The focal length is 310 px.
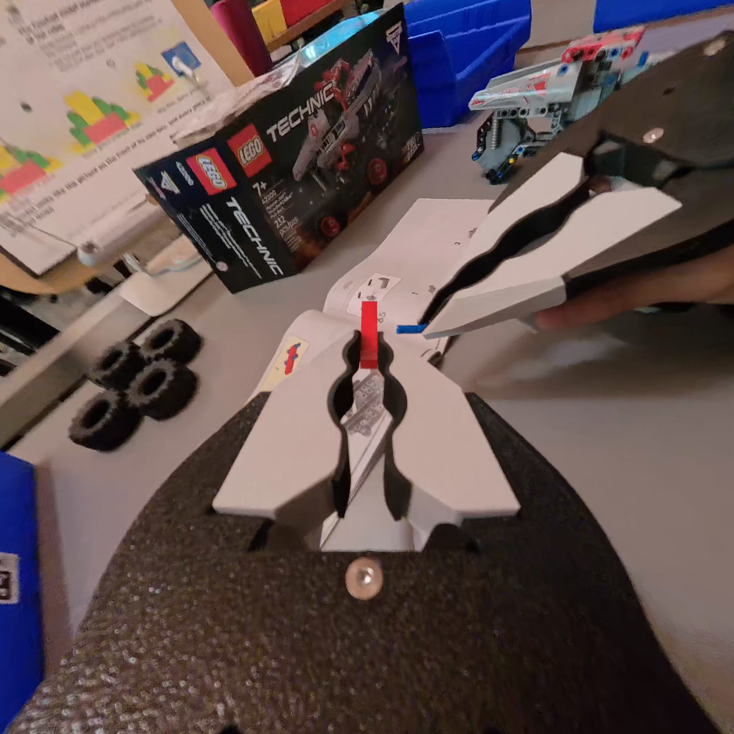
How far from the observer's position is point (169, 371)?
28.1 cm

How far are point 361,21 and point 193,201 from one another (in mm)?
260

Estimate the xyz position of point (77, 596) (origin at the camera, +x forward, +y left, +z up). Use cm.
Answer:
(21.2, 19.9, -15.8)

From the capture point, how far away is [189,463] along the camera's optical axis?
7.4cm

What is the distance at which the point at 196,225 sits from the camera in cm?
30.4

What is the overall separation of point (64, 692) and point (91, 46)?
1.569 ft

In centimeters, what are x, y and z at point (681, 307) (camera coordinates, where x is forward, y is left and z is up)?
(16.4, -16.8, 3.2)

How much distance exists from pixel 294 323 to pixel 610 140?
22.4 centimetres

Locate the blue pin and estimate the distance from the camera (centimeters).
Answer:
(411, 328), 16.4 centimeters

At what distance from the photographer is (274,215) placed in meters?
0.30

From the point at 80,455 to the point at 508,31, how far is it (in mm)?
755

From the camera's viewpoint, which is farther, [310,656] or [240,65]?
[240,65]

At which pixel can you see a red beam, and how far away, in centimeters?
[369, 335], 14.5 centimeters

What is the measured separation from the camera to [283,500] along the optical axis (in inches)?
2.57

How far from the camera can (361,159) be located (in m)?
0.35

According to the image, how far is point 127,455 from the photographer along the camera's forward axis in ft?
0.90

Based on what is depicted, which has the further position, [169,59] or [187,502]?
[169,59]

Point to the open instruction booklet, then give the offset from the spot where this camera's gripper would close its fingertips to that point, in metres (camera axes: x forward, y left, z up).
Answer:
(421, 254), offset (0.148, -0.053, 0.095)

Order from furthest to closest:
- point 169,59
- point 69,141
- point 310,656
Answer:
1. point 169,59
2. point 69,141
3. point 310,656

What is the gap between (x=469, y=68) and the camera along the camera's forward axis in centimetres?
40.2
